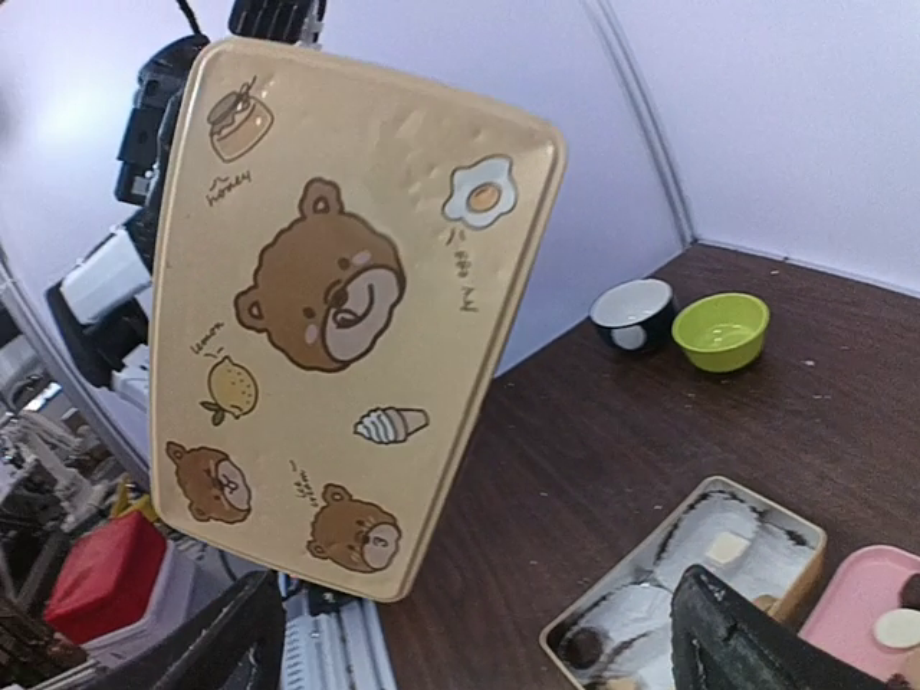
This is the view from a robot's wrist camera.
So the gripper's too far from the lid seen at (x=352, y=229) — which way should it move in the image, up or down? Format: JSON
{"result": "up"}
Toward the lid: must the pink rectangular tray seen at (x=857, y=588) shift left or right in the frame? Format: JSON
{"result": "left"}
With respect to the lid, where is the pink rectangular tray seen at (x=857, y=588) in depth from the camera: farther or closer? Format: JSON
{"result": "farther"}
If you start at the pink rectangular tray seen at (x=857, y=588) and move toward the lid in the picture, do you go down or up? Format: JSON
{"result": "up"}
